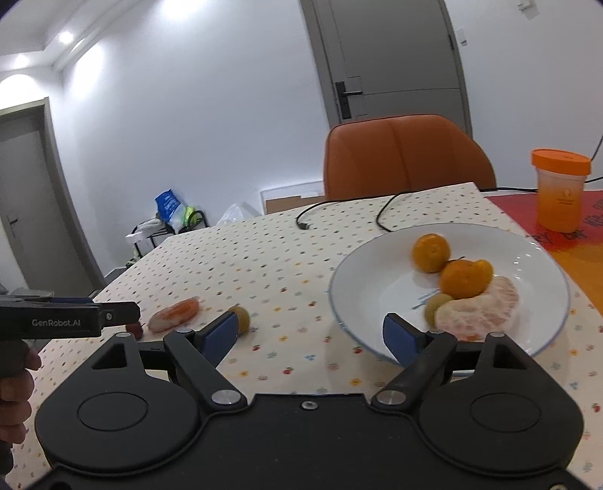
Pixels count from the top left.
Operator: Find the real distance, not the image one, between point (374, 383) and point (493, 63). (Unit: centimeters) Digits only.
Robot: 147.2
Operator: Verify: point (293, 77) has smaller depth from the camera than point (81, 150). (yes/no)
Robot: yes
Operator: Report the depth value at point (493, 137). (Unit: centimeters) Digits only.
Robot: 116.7
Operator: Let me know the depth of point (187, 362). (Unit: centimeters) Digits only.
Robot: 6.9
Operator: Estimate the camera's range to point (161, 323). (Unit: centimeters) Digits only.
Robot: 27.8
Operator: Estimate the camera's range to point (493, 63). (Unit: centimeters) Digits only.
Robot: 90.2
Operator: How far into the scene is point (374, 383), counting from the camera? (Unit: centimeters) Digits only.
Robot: 17.7
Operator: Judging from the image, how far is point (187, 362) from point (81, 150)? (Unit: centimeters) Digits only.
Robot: 290.3
